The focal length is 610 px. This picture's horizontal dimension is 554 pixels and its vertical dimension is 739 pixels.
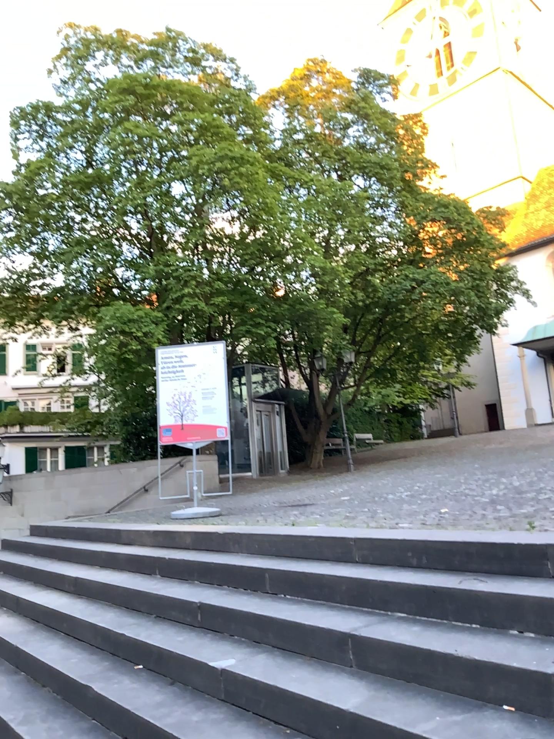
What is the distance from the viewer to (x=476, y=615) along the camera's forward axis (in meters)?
2.53

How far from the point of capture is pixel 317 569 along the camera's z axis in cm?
336

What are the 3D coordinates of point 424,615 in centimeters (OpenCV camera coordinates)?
(66, 113, 272)

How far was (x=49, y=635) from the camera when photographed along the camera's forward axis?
427 cm

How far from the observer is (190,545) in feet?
15.8

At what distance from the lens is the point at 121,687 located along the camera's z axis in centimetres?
309

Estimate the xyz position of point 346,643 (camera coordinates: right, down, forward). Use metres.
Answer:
(0.30, 1.21, 2.62)

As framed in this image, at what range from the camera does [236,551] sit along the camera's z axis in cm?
429

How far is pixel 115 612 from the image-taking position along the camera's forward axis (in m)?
4.16

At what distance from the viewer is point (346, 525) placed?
13.0 ft

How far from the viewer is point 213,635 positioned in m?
3.32

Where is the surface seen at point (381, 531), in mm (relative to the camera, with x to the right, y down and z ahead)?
(596, 961, 3473)

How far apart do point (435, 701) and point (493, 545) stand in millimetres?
859

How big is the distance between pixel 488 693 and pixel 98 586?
3355 millimetres
